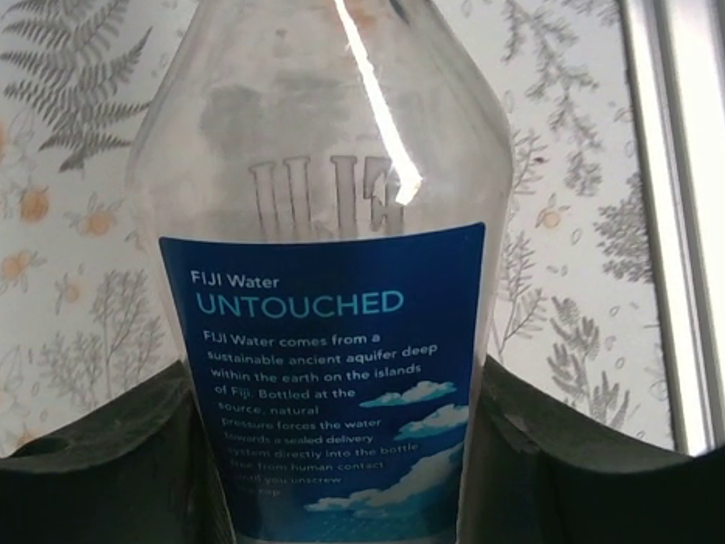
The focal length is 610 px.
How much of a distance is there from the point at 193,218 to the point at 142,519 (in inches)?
1.39

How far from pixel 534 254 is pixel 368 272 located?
0.813 feet

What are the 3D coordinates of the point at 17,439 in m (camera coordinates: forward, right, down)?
(0.335, -0.195, 0.094)

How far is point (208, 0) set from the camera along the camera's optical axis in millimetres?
77

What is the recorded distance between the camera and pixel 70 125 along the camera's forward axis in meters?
0.35

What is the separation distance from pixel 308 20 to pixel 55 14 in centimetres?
35.5

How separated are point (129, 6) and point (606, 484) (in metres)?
0.38

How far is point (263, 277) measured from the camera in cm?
7.4

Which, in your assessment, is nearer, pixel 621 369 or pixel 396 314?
pixel 396 314

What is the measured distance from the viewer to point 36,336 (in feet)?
1.11

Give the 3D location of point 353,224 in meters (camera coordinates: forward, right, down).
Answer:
(0.072, -0.001, -0.006)

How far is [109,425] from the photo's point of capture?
8.4 centimetres

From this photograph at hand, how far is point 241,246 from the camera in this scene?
7.3cm

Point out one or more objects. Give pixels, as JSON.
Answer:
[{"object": "slim clear bottle", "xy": [329, 350]}]

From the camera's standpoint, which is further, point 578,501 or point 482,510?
point 482,510

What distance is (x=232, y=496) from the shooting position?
0.10 meters

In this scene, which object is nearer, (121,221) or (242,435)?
(242,435)

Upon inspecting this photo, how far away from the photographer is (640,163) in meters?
0.30
